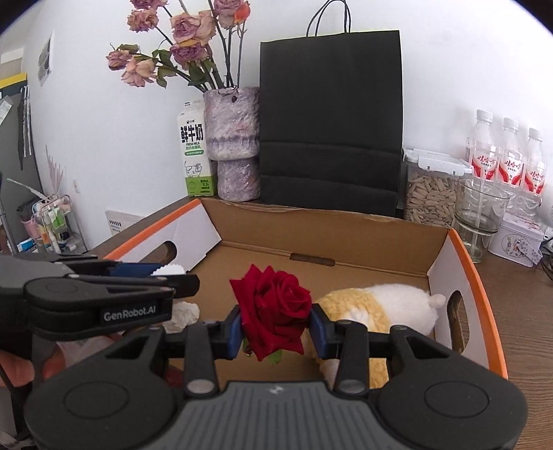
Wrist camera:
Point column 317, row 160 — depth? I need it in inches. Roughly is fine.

About 16 inches

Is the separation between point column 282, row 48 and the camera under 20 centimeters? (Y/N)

N

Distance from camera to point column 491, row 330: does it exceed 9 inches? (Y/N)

N

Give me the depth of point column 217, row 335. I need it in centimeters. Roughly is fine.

About 10 centimeters

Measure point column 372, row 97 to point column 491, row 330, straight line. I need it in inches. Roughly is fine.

About 14 inches

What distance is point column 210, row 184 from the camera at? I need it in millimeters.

About 578 millimeters

